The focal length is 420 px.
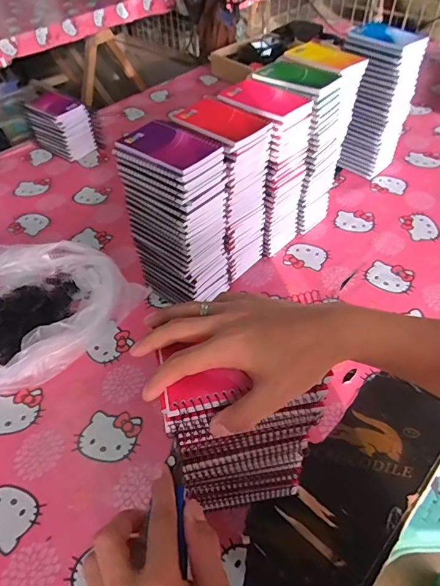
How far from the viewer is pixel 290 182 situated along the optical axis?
2.452 feet

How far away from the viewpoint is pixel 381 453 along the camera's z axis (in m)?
0.571

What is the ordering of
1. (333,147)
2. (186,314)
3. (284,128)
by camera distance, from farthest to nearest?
(333,147) > (284,128) > (186,314)

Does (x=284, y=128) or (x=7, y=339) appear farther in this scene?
(x=7, y=339)

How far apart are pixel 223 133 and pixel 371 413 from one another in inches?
18.14

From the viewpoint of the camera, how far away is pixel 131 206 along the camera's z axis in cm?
64.9

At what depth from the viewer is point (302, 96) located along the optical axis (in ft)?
2.241

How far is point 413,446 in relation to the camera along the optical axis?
1.888 feet

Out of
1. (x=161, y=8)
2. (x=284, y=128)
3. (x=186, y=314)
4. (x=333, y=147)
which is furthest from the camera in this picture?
(x=161, y=8)

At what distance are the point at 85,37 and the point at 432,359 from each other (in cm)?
256.9

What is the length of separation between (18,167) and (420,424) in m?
1.109

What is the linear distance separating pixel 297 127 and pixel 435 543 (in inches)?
30.70

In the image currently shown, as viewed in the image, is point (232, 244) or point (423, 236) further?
point (423, 236)

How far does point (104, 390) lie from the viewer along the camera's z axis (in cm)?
65.2

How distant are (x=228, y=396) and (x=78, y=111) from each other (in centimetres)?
99.6

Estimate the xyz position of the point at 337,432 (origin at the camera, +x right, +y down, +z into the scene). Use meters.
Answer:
(0.169, 0.200, 0.595)

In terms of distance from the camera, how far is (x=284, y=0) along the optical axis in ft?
6.892

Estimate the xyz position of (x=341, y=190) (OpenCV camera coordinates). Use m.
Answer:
(0.286, -0.243, 0.981)

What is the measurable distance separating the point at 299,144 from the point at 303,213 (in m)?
0.179

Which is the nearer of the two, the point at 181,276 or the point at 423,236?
the point at 181,276

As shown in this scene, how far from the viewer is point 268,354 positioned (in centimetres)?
30.3

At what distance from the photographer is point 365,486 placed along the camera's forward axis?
543mm

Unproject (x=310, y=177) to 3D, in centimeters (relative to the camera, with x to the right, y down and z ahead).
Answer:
(17.2, -22.0, 79.1)
